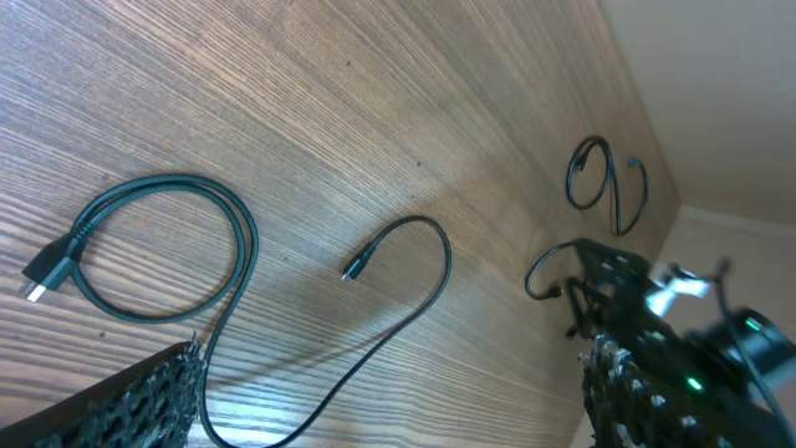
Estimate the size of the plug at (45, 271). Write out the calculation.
Real size ~ 5.0 cm
Endpoints: (23, 296), (77, 238)
Apparent size = sqrt((77 - 23)**2 + (296 - 238)**2) = 79 px
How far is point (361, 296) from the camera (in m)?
0.41
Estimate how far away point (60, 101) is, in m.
0.23
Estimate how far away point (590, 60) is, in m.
0.55
